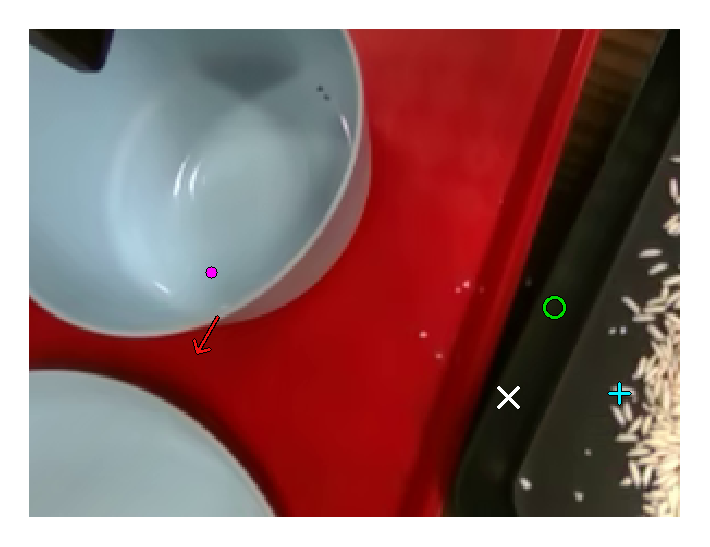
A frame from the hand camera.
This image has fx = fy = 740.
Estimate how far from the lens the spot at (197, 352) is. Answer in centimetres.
~25.2 cm
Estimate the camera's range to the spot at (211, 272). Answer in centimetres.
~25.5 cm
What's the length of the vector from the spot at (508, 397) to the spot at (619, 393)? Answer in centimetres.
~3.9 cm
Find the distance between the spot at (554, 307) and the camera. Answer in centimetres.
~19.7 cm
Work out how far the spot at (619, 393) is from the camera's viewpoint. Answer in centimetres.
~20.7 cm
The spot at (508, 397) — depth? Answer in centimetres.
~19.3 cm
